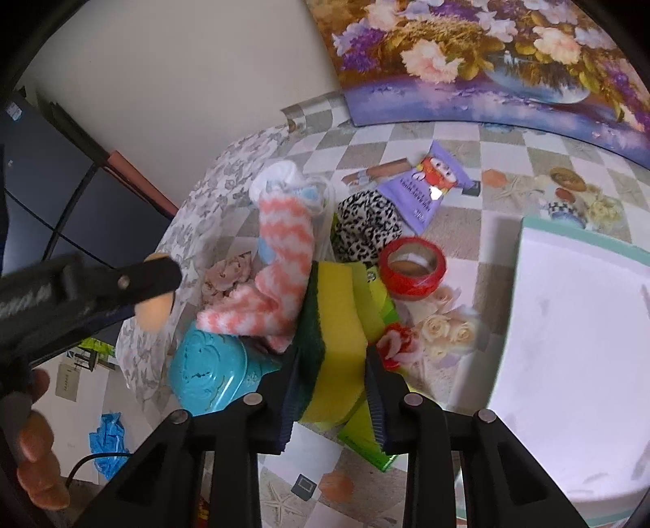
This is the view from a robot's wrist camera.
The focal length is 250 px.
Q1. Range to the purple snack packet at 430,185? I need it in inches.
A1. 8 in

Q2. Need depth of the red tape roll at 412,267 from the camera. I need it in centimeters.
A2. 22 cm

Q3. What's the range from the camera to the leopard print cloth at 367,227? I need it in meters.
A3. 0.22 m

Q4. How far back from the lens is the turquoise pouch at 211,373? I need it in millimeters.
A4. 153 mm

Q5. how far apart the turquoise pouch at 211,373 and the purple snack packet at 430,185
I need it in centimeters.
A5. 24 cm

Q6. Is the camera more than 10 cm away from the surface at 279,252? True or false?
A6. true

